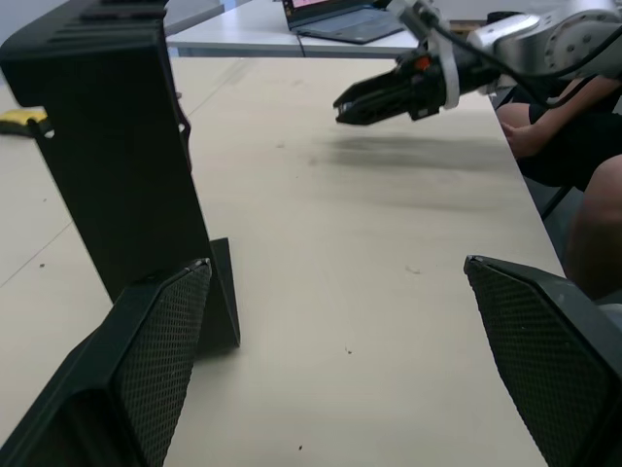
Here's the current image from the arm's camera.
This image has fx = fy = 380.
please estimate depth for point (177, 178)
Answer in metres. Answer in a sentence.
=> Point (177, 178) appears at a camera distance of 0.15 m.
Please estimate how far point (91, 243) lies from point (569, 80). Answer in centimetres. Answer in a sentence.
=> Point (91, 243) and point (569, 80) are 41 cm apart.
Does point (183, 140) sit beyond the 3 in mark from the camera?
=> yes
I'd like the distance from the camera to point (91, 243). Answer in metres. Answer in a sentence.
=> Looking through the camera, point (91, 243) is about 0.15 m away.
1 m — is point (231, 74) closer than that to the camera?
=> yes
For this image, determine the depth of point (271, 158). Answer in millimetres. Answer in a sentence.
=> The camera sees point (271, 158) at a depth of 412 mm.
